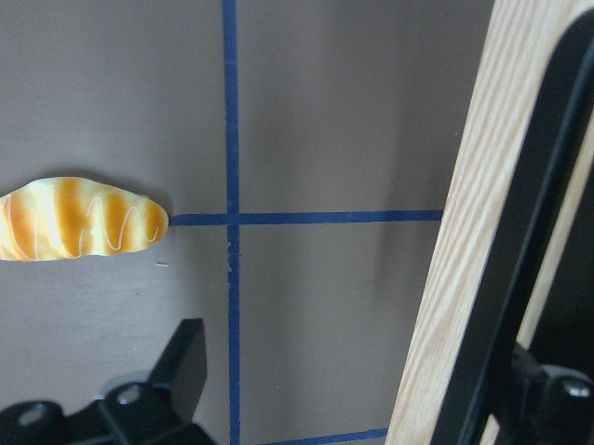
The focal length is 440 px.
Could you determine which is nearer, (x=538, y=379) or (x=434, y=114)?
(x=538, y=379)

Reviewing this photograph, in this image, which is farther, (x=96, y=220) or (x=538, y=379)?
(x=96, y=220)

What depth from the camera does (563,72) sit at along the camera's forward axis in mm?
98

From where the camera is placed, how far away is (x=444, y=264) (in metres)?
0.166

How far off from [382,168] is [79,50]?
232 mm

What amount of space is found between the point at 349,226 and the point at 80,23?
0.240m

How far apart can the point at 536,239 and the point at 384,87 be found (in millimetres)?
250

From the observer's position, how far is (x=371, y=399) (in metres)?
0.421

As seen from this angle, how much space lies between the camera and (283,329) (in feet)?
1.246

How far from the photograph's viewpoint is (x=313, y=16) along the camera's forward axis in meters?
0.308

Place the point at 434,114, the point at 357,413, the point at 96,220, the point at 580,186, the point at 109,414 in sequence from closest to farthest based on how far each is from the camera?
the point at 109,414
the point at 580,186
the point at 96,220
the point at 434,114
the point at 357,413

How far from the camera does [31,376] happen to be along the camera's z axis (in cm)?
35.0

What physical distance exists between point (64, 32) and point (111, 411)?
0.275 metres

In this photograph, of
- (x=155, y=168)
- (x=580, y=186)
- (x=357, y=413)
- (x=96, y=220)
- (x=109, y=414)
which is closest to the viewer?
(x=109, y=414)

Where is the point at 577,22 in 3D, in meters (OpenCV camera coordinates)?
(0.063, -0.045, 0.097)

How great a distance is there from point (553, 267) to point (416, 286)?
0.267 m

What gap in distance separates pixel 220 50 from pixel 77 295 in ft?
0.699

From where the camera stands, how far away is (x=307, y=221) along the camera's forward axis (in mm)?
354

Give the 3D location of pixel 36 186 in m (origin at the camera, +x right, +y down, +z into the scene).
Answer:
(-0.171, -0.024, 0.288)

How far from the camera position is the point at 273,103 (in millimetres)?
321

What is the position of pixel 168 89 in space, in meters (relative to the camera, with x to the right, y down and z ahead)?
(-0.089, -0.093, 0.305)

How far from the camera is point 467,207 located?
0.153 m
